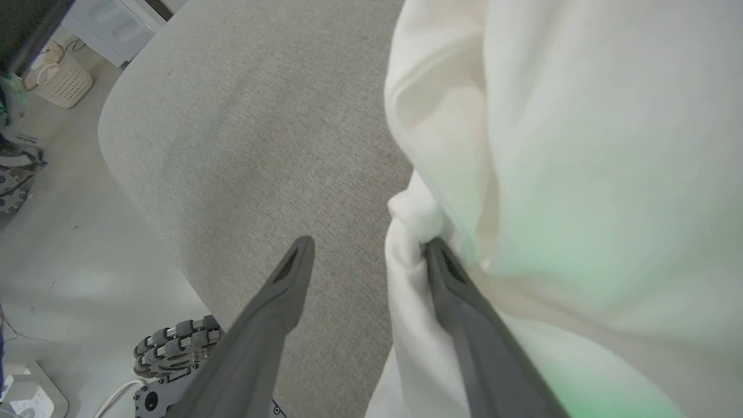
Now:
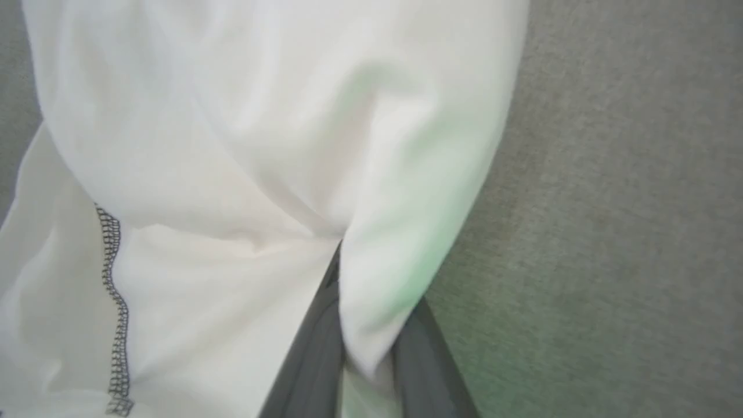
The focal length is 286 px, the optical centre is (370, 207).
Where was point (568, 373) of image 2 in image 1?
out of view
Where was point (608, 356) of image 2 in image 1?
out of view
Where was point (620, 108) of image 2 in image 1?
out of view
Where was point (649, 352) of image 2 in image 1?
out of view
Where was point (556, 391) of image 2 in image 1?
out of view
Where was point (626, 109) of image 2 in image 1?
out of view
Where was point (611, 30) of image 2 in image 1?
out of view
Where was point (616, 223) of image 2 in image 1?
out of view
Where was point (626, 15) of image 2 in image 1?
out of view
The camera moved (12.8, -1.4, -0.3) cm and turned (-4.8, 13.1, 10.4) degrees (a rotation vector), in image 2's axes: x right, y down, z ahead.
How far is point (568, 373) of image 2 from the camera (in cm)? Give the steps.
Match in image 1: out of view, so can't triangulate
Depth ≈ 9.7 cm
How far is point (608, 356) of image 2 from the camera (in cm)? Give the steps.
Match in image 1: out of view, so can't triangulate
Depth ≈ 9.6 cm
